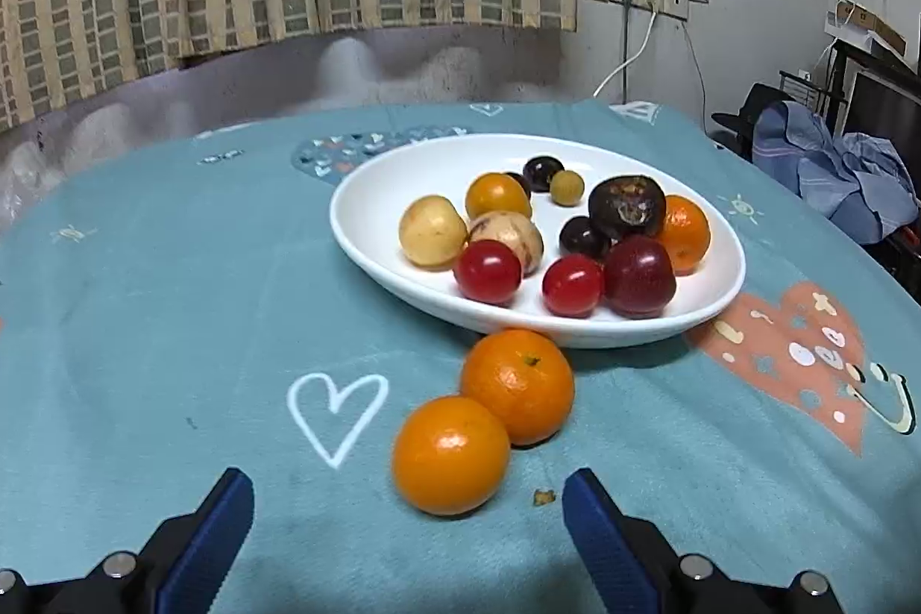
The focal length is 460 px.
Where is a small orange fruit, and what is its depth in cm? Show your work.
Pixel: (516, 371)
Endpoints: (479, 341), (563, 423)
Span in the image = √((563 − 479)² + (423 − 341)²) = 117 px
Actual span ≈ 4.3 cm
Distance from the camera = focal length × actual span / span in the image = 460 × 4.3 / 117 = 16.9 cm
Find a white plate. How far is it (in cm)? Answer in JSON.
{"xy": [371, 200], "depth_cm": 28.9}
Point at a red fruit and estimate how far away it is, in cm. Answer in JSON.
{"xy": [640, 277], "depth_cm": 19.5}
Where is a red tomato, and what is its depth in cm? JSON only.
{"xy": [574, 277], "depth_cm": 20.5}
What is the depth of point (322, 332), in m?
0.224
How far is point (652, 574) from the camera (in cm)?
6.7
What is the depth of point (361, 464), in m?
0.168
